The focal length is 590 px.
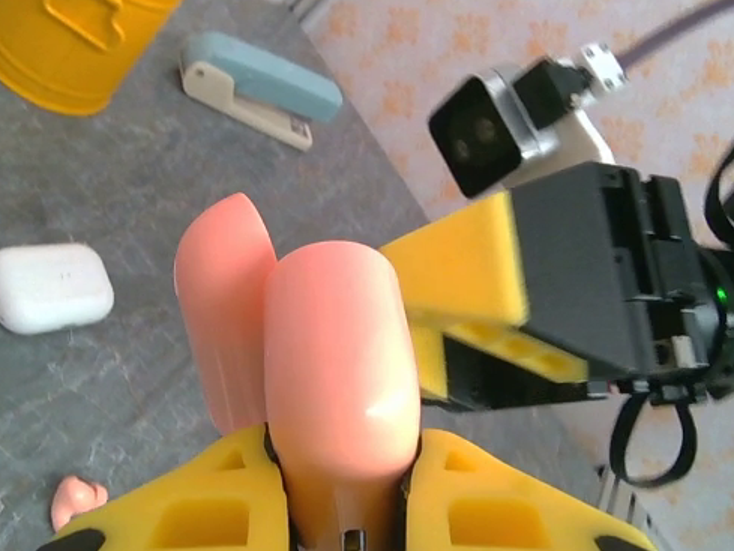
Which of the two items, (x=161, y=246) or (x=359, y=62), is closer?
(x=161, y=246)

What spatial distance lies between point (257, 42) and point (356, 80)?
0.199 m

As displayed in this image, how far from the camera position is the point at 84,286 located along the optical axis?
0.292 m

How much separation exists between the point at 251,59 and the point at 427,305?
0.401 metres

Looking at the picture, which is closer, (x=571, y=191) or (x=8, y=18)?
(x=571, y=191)

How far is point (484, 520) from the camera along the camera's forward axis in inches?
2.82

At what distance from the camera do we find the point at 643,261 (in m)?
0.174

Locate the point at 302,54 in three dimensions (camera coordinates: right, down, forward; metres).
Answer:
(-0.080, -0.273, 0.714)

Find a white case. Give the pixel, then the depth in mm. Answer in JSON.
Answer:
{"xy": [48, 287], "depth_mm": 278}

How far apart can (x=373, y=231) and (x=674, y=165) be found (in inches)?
13.36

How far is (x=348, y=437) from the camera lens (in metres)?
0.070

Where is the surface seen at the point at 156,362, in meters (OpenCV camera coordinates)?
(-0.117, 0.048, 0.326)

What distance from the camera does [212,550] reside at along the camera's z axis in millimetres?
63

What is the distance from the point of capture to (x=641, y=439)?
0.705 m

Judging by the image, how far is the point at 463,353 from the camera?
0.762ft

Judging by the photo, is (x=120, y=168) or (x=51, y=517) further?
(x=120, y=168)

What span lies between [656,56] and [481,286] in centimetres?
61.5

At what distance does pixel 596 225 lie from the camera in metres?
0.162
